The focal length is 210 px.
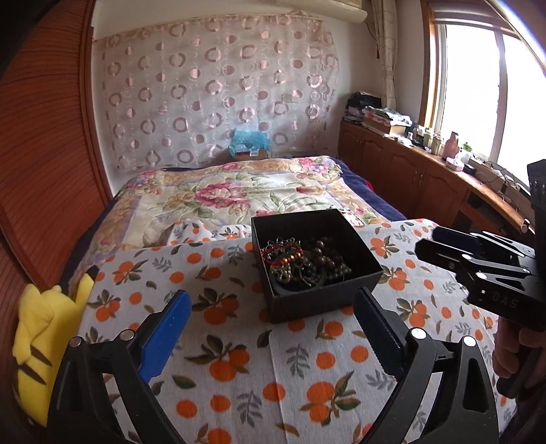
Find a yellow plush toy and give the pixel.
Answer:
[41, 342]

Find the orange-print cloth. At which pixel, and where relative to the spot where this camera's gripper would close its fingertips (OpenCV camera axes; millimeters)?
(239, 359), offset (-33, 93, 52)

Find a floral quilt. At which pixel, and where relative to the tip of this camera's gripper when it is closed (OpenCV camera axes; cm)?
(239, 195), offset (-16.5, -21.9, 89.3)

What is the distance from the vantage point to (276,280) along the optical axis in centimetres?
25.1

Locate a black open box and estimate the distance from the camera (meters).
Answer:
[317,301], 0.202 meters

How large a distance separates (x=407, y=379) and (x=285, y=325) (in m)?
0.187

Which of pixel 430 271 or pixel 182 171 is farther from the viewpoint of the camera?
pixel 182 171

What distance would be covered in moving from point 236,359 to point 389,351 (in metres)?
0.166

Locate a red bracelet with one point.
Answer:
[282,253]

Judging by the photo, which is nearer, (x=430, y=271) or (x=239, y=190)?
(x=430, y=271)

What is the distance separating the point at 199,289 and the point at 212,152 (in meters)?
1.874

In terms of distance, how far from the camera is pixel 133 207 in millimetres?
851

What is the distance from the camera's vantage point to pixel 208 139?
177.0 centimetres

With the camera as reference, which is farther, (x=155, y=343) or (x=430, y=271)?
(x=430, y=271)

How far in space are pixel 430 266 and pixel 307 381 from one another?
0.907 feet

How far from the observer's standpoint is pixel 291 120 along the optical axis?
182.8cm

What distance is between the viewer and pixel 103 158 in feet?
4.916

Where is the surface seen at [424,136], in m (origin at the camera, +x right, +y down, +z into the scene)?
(1.275, -0.803, 1.288)

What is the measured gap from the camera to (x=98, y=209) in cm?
84.6

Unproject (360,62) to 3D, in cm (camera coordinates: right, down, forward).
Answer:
(92.3, -178.4, 152.2)

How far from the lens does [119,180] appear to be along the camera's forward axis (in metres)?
1.693

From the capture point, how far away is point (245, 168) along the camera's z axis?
4.149ft
